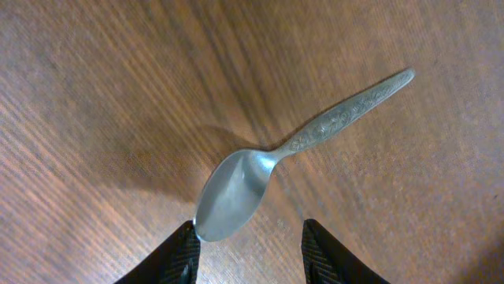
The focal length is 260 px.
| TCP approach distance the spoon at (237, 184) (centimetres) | 2.2 |
